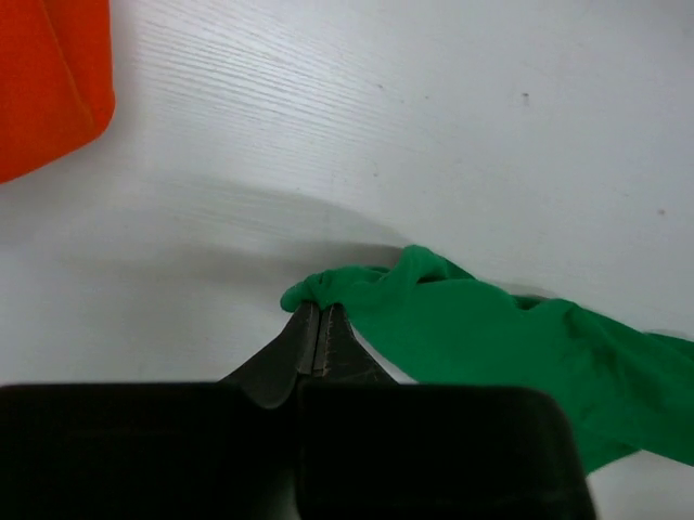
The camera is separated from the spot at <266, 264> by 0.302 meters.
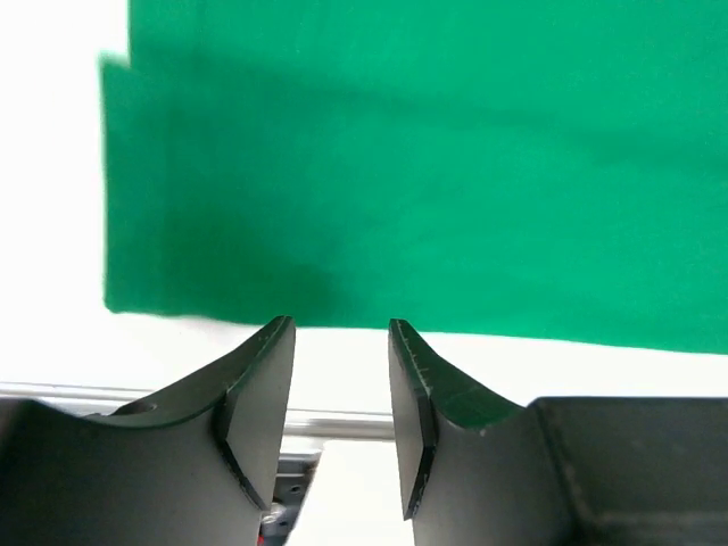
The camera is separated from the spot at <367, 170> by 0.179 meters.
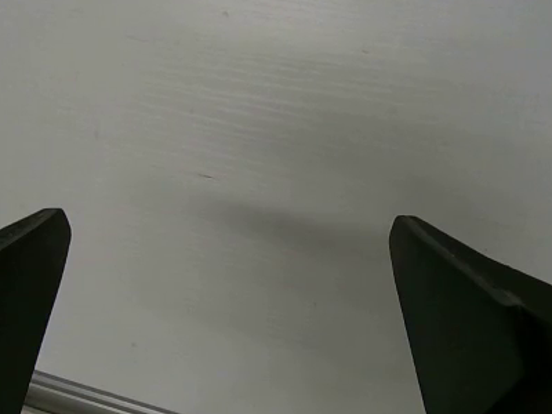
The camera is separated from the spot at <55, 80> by 0.266 meters.
